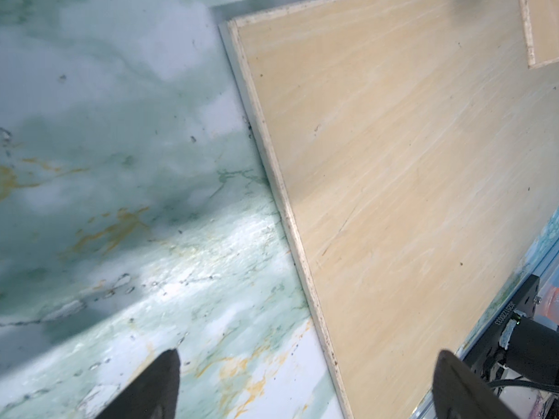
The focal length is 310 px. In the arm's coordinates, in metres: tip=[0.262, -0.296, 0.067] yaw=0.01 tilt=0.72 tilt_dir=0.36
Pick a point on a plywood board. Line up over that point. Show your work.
Plywood board: at (415, 137)
Going straight down, the gripper lands at: (227, 297)
Gap right in the image ≈ 0.125 m
Gap up in the image ≈ 0.059 m
Image right, in the arm's axes = (cos(yaw), sin(yaw)) = (cos(0.01), sin(0.01)) = (1.000, 0.010)
Image up, in the arm's axes = (-sin(yaw), cos(yaw)) = (-0.010, 1.000)
Move = gap right × image right + gap up × image up = 0.125 × (1.000, 0.010) + 0.059 × (-0.010, 1.000) = (0.124, 0.060) m
New position = tip + move = (0.262, -0.296) + (0.124, 0.060) = (0.386, -0.236) m
Length of the move = √(0.124² + 0.060²) = 0.138 m
Lined up already (within 0.02 m)? 0.138 ≥ 0.02, so no
